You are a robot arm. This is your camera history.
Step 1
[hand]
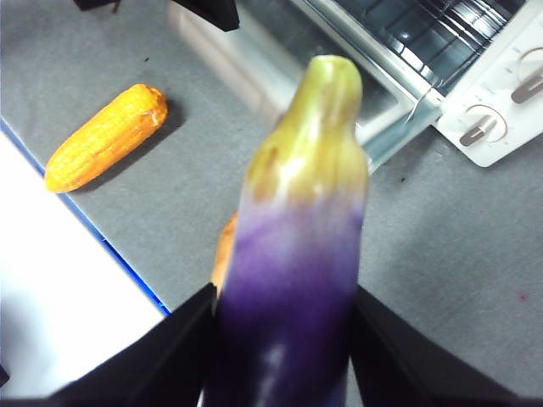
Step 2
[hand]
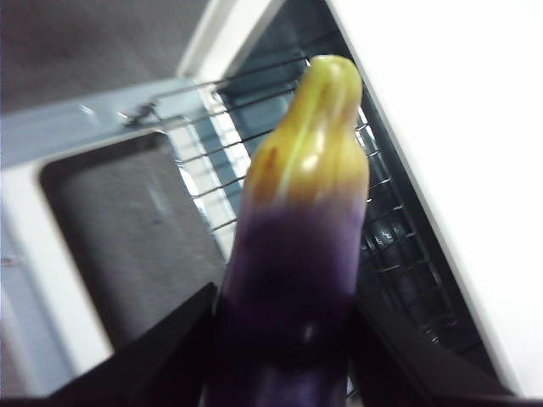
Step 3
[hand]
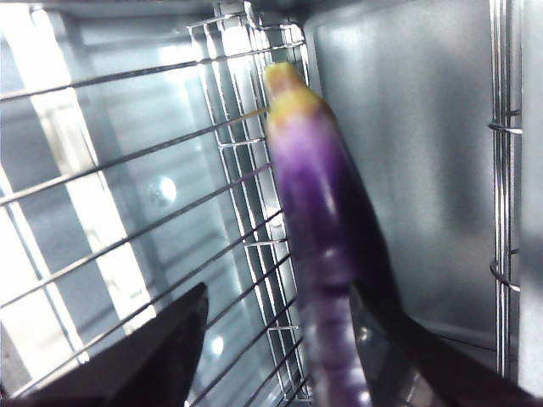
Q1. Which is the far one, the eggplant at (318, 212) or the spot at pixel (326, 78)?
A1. The spot at pixel (326, 78) is further away.

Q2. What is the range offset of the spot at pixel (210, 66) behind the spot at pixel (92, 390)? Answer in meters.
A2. My estimate is 0.179 m.

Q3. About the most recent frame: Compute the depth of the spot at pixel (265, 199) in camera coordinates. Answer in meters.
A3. Depth: 0.286 m.

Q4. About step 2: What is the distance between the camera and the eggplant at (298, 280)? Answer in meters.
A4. 0.095 m, roughly.

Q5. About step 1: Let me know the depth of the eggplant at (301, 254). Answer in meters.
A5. It's roughly 0.092 m from the lens.

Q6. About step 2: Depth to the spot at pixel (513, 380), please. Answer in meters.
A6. I'd estimate 0.172 m.

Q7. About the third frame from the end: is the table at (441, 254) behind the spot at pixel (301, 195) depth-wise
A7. yes

